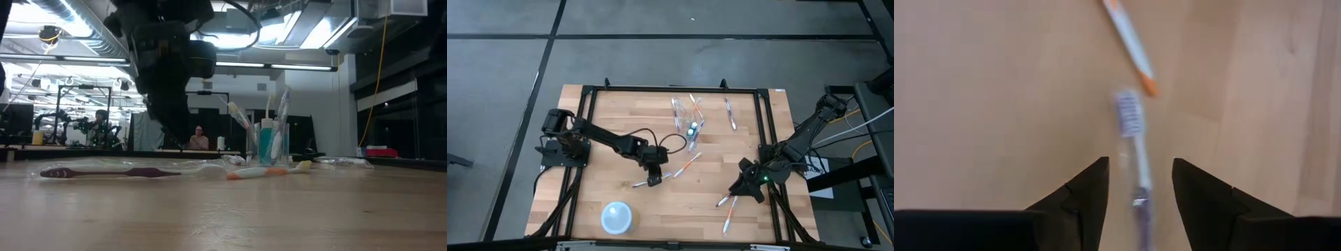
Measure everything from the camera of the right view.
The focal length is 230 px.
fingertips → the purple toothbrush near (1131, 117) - 5.4 centimeters.
